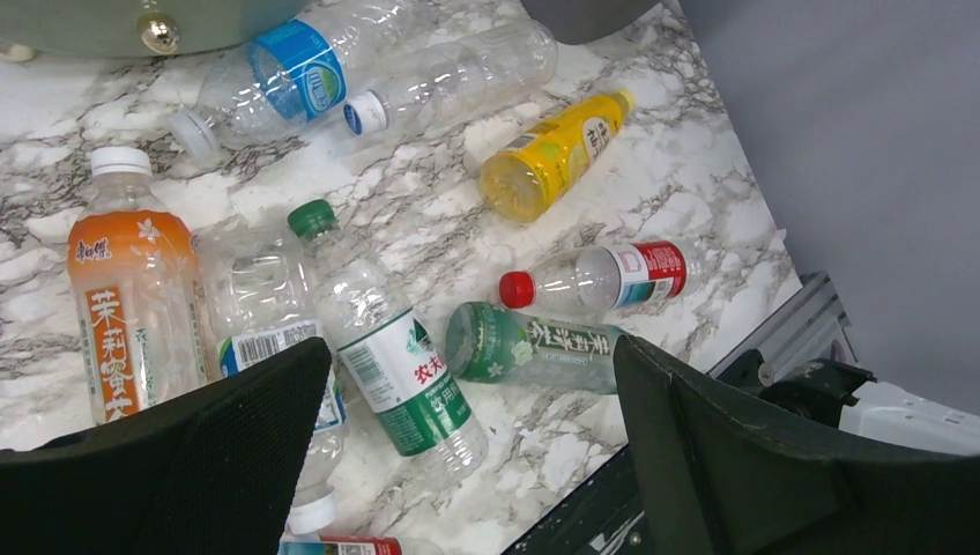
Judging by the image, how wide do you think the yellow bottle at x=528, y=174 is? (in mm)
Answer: 58 mm
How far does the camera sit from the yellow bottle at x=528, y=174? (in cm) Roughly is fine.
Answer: 42 cm
